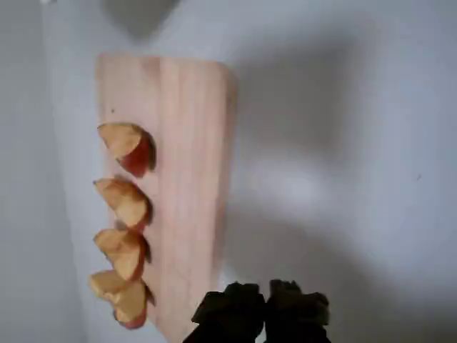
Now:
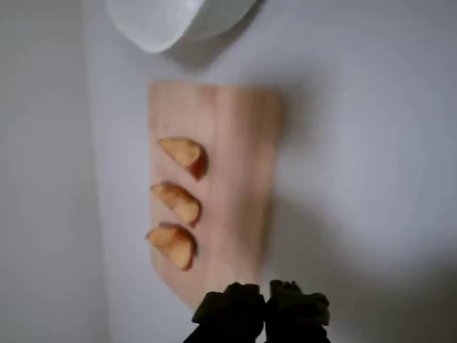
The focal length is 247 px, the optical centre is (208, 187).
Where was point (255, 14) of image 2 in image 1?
out of view
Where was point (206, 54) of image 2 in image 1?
[150, 18]
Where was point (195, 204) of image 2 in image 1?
[143, 203]
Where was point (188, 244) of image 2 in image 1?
[137, 249]
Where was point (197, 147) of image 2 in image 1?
[139, 134]
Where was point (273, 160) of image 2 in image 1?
[224, 150]
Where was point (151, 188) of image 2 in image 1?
[95, 183]
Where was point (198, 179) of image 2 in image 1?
[141, 172]
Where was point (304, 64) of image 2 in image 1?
[255, 22]
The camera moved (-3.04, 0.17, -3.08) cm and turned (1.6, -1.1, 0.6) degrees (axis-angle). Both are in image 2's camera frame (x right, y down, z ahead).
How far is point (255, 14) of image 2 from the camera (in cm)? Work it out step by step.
Match in image 1: out of view, so can't triangulate
Depth ~ 14.7 cm
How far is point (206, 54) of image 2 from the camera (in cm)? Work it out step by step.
Match in image 1: (150, 18)
Lens distortion: small
With the camera's turn undone = (150, 18) rotated by (-1.6, 1.1, -0.6) degrees = (154, 29)
Disparity in x = 154 - 206 = -52 px
Pixels from centre = 154 - 208 = -54 px
Depth = (focal length * move right - pixels from centre * move ahead) / disparity = (247 * (-3.04) - (-54) * (-3.08)) / (-52) = (-750.88 - 166.32) / (-52) = -917.2 / (-52) = 17.6 cm
